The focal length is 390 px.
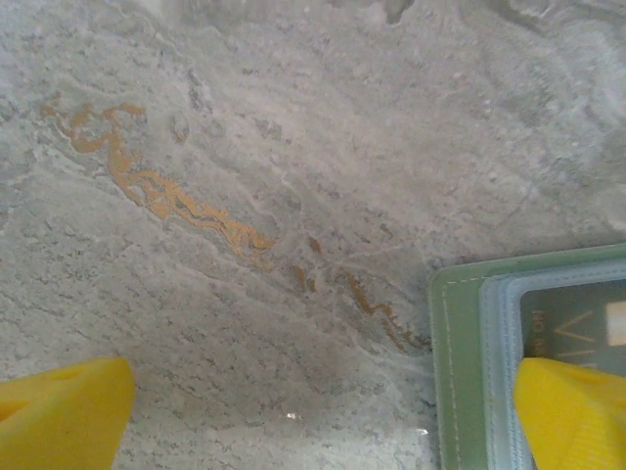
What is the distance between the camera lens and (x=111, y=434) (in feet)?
0.28

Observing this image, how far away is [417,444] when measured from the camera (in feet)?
0.35

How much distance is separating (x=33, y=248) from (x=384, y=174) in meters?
0.10

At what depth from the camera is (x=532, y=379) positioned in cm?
8.6

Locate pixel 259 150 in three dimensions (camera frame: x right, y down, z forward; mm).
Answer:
(-15, -23, 102)

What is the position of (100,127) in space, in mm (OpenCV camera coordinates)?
(-58, -29, 102)

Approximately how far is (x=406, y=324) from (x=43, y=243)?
101 millimetres

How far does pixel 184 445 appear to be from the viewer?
106mm

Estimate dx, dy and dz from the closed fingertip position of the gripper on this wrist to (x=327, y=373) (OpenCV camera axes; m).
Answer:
(0.001, 0.003, 0.013)

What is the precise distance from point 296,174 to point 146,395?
0.07 m

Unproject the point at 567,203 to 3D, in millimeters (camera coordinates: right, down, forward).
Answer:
(68, -9, 104)

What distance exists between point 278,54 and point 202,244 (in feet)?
0.18

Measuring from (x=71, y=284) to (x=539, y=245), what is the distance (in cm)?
12.8

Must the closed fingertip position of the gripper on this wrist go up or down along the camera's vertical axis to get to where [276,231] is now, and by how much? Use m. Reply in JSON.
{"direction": "up", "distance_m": 0.036}

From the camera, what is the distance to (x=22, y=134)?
101mm

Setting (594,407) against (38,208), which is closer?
(594,407)

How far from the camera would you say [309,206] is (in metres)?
0.10

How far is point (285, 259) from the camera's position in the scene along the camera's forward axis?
104 millimetres

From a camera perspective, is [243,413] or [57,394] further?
[243,413]

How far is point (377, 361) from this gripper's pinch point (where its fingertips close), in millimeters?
20

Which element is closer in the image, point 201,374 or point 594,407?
point 594,407

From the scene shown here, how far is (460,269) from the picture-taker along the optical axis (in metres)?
0.10

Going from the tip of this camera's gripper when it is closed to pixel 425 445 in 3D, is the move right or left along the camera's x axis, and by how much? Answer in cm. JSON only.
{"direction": "right", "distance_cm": 2.9}

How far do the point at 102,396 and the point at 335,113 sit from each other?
0.285 feet

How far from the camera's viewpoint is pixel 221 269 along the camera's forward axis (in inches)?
4.09
